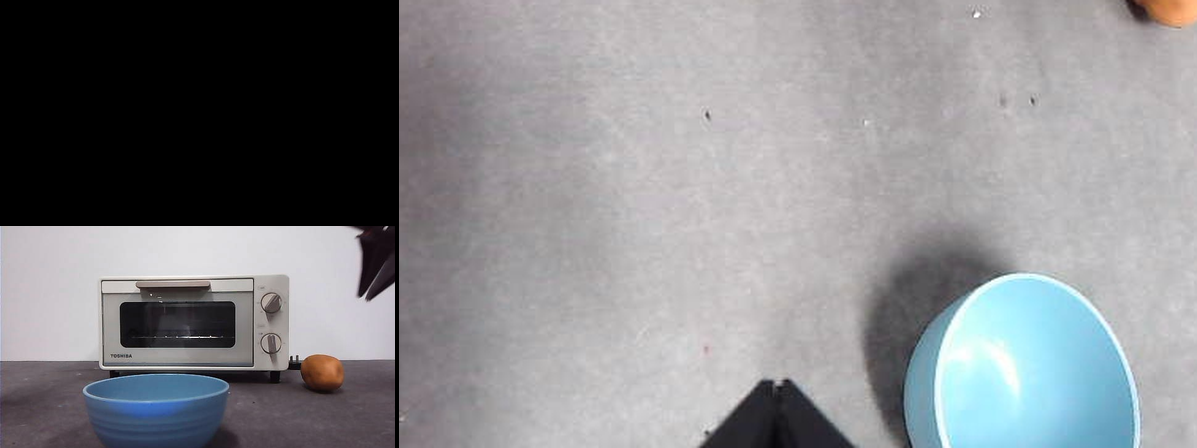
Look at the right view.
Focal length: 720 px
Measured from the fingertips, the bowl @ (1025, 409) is 11.2 inches away.
